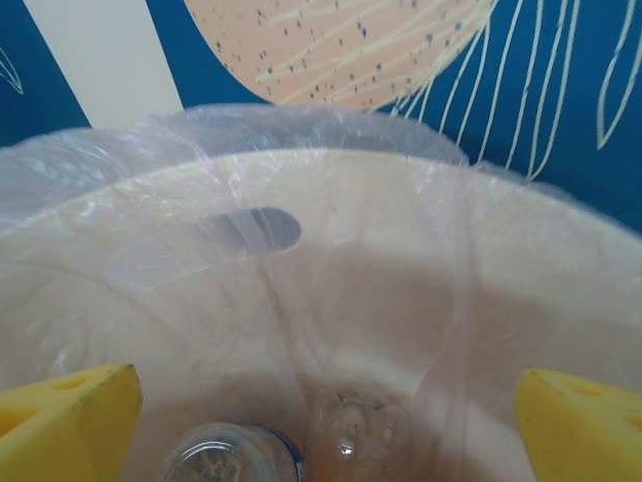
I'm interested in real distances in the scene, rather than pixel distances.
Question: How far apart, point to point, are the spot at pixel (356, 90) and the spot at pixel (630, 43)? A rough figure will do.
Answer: Straight line: 118 millimetres.

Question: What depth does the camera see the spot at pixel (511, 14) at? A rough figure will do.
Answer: 163 millimetres or so.

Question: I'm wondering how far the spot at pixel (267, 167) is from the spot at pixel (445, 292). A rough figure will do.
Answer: Best guess: 93 millimetres.

